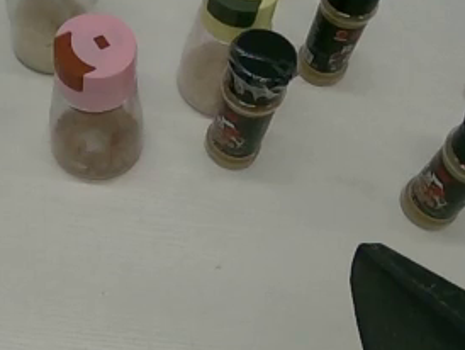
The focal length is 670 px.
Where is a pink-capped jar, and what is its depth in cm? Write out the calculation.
Position in the image: (94, 101)
Endpoints: (53, 96), (138, 96)
Size in pixels = 138 − 53 = 85 px
Actual size ≈ 4.9 cm
Depth = focal length × actual size ÷ size in pixels = 670 × 4.9 ÷ 85 = 38.6 cm
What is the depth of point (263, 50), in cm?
37.6
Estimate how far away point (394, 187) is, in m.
0.47
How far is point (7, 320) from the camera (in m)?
0.40
